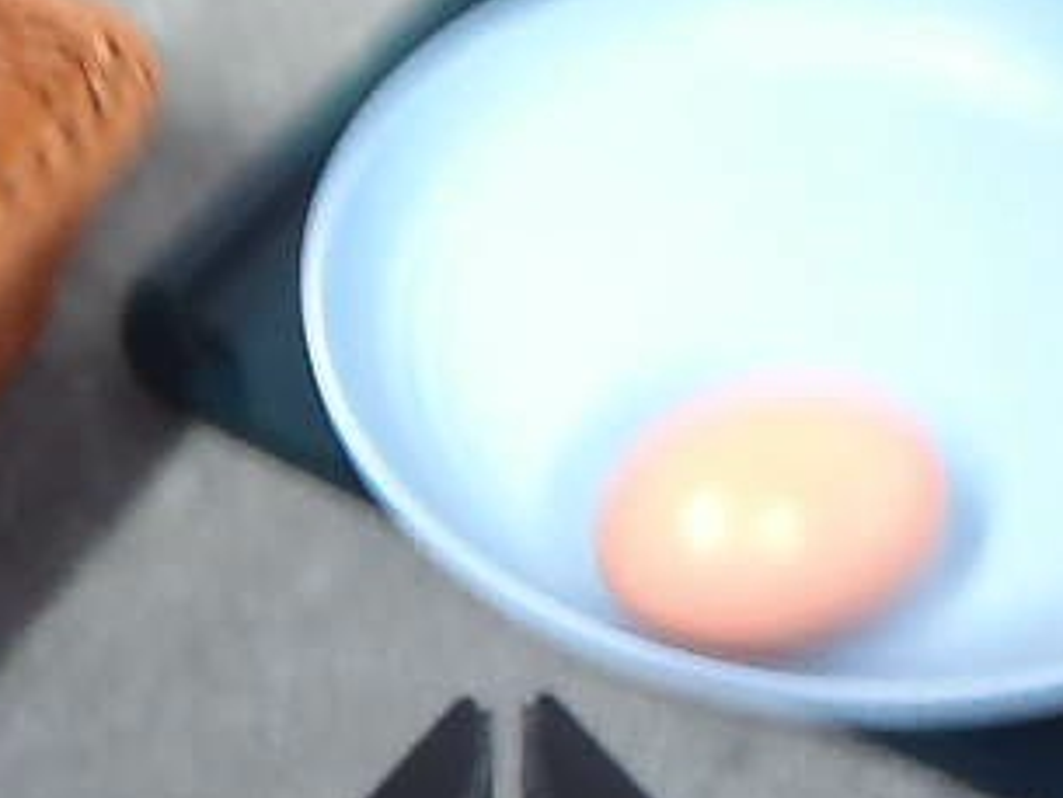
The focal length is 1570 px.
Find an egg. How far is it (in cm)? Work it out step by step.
Pixel: (775, 510)
Endpoints: (601, 522), (942, 522)
Size in pixels = 942 − 601 = 341 px
Physical size ≈ 5.4 cm
Depth = focal length × physical size / size in pixels = 1570 × 5.4 / 341 = 24.9 cm
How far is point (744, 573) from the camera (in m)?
0.239
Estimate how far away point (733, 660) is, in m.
0.247
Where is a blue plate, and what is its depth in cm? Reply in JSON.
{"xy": [946, 169], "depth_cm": 33.5}
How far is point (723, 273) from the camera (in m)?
0.323
